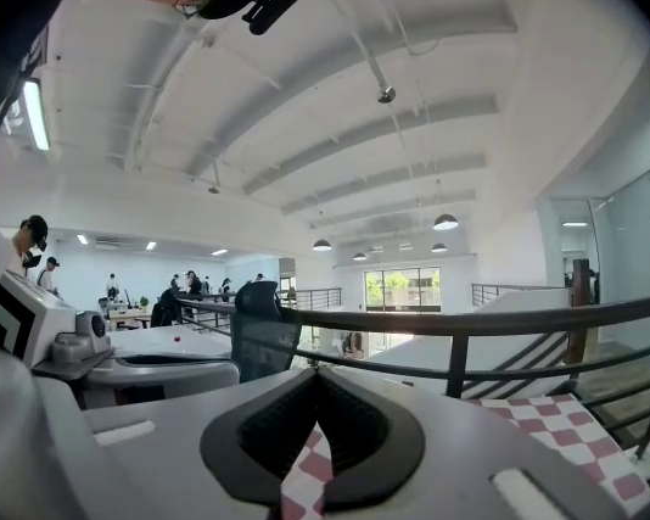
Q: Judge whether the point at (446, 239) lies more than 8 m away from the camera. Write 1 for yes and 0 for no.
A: 0
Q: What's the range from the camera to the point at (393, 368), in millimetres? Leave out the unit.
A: 661
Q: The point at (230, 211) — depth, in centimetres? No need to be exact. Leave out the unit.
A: 425
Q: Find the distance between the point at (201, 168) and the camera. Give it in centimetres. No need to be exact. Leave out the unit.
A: 302
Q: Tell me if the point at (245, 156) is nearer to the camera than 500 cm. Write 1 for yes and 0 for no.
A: 1
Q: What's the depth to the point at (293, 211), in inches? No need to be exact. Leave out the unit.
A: 212
